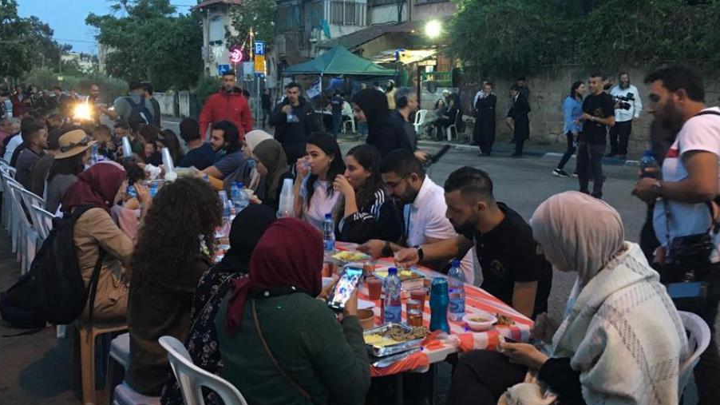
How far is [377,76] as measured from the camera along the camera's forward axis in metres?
23.5

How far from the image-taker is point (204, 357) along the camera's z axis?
2827 mm

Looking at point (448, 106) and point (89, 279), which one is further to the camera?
point (448, 106)

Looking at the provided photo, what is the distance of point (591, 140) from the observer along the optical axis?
10.4 meters

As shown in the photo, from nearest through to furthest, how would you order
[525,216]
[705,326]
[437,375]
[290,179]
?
[705,326] → [437,375] → [290,179] → [525,216]

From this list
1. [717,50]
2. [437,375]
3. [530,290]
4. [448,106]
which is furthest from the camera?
[448,106]

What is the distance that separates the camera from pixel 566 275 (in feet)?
22.0

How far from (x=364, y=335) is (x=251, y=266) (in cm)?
78

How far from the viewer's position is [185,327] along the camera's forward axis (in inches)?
137

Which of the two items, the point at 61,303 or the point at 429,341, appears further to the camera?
the point at 61,303

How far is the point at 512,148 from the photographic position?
783 inches

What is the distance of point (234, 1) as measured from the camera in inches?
1740

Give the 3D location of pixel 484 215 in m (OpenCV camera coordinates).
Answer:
(0.66, 0.07, 3.74)

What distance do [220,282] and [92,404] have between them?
1963 millimetres

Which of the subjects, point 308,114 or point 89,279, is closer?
point 89,279

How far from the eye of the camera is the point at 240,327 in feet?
8.11

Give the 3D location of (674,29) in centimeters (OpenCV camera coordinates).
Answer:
(782, -428, 1747)

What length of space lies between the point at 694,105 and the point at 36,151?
737 centimetres

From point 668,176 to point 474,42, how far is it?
1837cm

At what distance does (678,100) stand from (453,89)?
19.9 metres

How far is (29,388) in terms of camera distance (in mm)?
4735

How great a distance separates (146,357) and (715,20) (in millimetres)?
16950

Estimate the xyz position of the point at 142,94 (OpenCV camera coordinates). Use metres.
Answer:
(-3.51, -1.74, 11.39)
